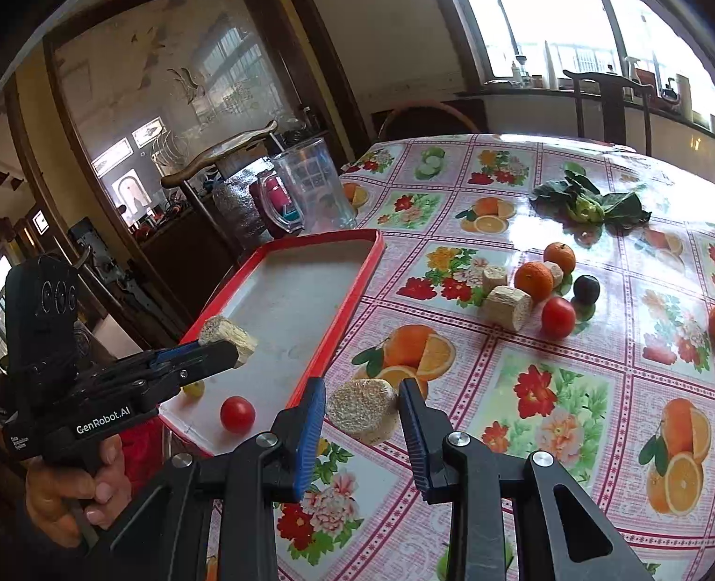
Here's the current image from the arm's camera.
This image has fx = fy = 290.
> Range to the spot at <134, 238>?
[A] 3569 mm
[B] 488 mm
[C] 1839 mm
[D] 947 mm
D
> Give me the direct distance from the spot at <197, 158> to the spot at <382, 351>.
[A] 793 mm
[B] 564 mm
A
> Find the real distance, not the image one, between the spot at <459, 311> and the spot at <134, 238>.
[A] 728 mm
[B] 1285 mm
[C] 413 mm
B
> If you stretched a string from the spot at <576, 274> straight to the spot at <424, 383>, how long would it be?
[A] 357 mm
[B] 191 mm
B
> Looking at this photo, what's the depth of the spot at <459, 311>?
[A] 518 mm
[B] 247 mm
B
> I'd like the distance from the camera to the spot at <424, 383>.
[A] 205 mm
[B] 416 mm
A
